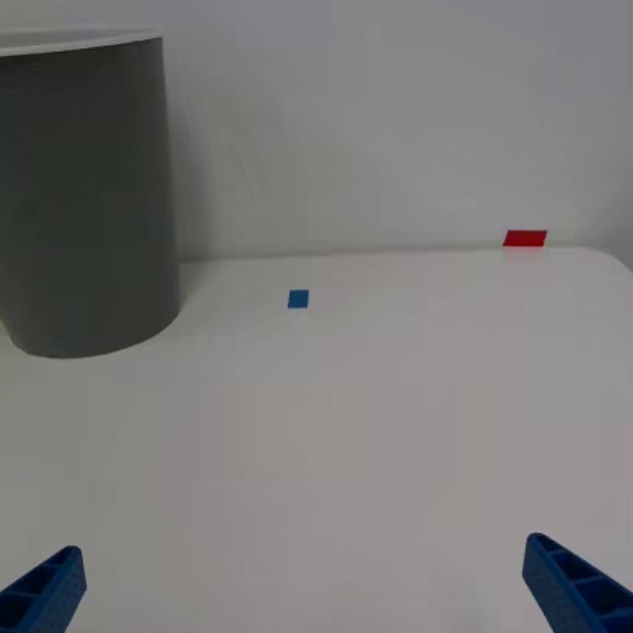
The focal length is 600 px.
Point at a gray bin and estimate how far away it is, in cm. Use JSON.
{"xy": [74, 203], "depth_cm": 41.9}
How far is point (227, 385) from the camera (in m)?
0.450
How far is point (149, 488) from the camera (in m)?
0.362
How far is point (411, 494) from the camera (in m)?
0.349
